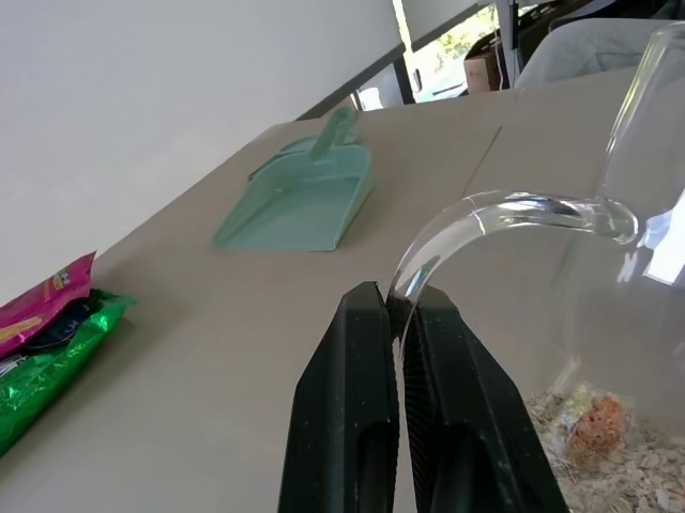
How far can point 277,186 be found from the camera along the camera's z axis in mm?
456

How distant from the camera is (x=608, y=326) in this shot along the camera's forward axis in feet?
0.60

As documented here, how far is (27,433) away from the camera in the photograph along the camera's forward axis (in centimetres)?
28.1

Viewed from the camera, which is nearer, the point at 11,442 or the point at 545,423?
the point at 545,423

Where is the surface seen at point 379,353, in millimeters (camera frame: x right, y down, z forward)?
(6, 15, 67)

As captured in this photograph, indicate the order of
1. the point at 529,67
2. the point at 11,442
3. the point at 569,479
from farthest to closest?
the point at 529,67, the point at 11,442, the point at 569,479

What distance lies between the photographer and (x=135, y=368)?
0.981 ft

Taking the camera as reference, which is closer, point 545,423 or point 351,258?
point 545,423

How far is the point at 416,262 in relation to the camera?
3.21 inches

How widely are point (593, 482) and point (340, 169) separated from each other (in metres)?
0.34

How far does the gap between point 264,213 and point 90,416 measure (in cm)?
23.3

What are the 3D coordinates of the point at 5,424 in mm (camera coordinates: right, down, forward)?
(-215, 106, 265)

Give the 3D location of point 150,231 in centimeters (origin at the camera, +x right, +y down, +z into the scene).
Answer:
(-23.7, -3.4, 51.8)

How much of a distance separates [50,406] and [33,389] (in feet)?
0.09

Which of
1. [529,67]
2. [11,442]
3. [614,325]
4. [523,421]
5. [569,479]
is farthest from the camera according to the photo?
[529,67]

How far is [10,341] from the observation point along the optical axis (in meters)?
0.30

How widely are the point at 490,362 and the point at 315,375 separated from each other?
0.094 ft

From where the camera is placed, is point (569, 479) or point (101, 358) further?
point (101, 358)

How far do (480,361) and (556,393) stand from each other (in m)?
0.13

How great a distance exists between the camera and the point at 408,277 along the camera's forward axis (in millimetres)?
82

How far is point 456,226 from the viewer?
7.9 centimetres

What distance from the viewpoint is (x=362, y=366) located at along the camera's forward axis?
0.07m
